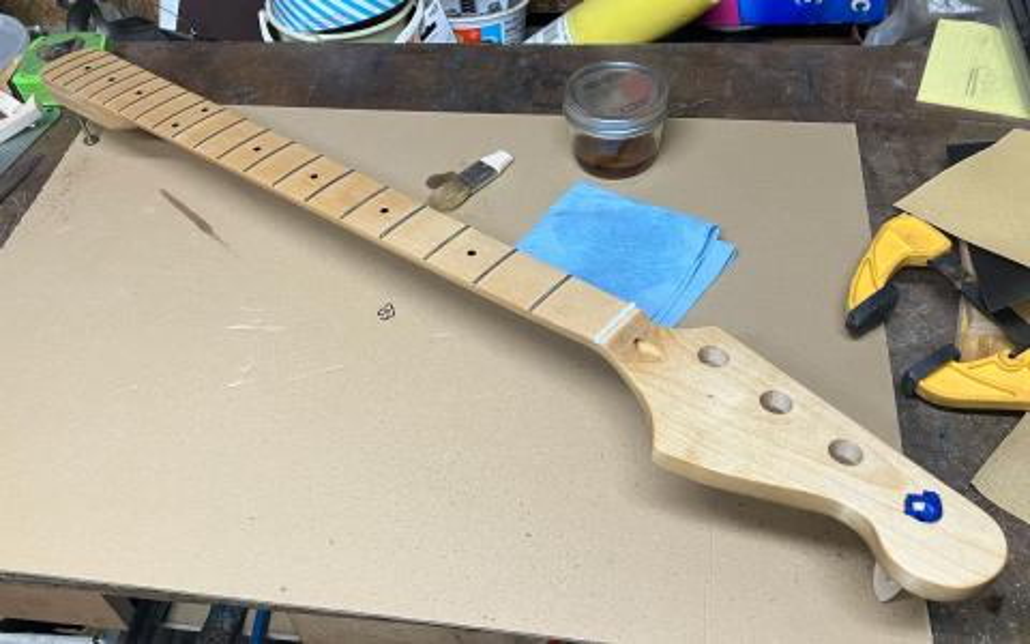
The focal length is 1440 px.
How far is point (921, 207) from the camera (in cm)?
115.4
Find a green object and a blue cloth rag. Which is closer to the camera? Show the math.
Green object: at (37, 63), depth ≈ 139.6 cm
Blue cloth rag: at (631, 250), depth ≈ 117.6 cm
Comparison: 117.6 < 139.6
Closer to the camera: blue cloth rag
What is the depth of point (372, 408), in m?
1.083
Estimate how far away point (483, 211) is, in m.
1.226
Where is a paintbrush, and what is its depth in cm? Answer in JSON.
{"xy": [464, 181], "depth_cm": 123.5}
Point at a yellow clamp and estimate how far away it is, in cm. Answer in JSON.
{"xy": [885, 267], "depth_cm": 111.5}
